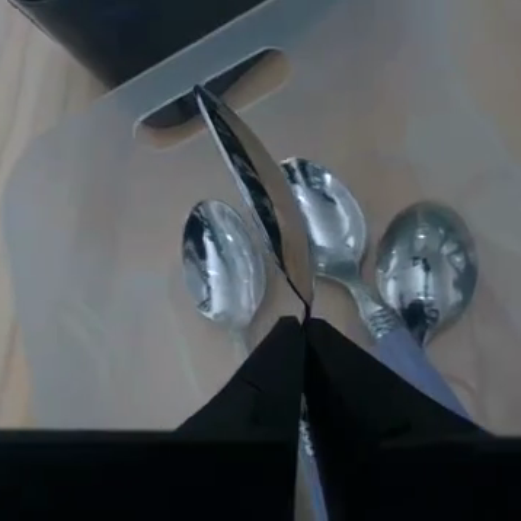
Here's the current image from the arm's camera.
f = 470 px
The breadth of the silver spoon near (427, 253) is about 40 millimeters.
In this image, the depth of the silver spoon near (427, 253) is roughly 167 millimeters.
